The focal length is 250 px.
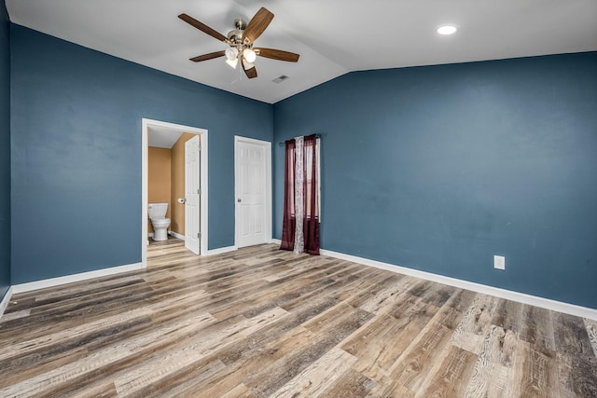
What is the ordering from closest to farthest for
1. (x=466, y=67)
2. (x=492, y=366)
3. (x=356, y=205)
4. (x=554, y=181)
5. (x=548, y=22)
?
(x=492, y=366) < (x=548, y=22) < (x=554, y=181) < (x=466, y=67) < (x=356, y=205)

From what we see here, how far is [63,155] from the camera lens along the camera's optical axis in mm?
2945

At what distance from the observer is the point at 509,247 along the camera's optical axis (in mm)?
2633

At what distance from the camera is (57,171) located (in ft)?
9.53

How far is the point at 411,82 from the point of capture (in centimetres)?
326

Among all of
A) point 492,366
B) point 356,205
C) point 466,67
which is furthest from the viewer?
point 356,205

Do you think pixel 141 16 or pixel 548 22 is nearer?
pixel 548 22

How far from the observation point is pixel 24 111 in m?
2.73

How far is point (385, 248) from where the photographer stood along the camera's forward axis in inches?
138

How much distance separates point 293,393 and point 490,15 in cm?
300

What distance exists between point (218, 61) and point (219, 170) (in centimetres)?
169

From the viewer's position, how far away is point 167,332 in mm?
1958

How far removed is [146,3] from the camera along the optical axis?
7.57ft

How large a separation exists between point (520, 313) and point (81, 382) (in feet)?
11.1

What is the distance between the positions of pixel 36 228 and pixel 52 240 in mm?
187

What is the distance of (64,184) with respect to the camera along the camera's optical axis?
9.68 ft

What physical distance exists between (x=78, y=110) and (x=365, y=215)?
12.9 feet

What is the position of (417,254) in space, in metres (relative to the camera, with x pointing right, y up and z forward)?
(1.53, -0.72, 3.23)

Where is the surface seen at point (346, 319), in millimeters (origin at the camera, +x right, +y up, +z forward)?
(414, -1036, 2170)

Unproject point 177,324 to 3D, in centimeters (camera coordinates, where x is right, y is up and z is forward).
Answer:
(-99, -103, 207)

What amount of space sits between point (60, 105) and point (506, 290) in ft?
17.6

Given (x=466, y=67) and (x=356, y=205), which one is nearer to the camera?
(x=466, y=67)

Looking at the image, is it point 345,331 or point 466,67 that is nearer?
point 345,331
